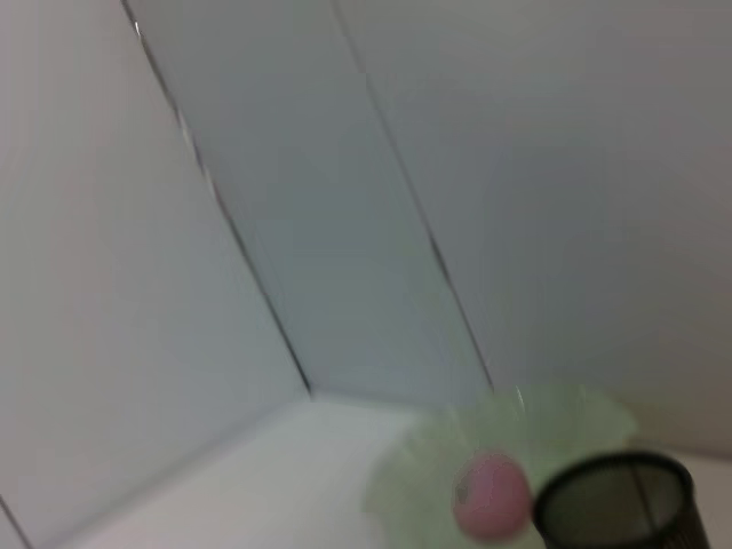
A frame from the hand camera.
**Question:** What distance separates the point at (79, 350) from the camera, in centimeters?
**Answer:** About 86.2cm.

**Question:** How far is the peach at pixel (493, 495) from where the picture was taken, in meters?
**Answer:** About 0.525m.

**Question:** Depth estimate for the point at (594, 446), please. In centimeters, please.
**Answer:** About 56.1cm.

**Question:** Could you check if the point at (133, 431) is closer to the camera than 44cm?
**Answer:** No.

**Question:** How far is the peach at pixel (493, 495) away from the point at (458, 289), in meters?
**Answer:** About 0.202m.

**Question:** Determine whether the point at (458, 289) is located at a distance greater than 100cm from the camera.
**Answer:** No.

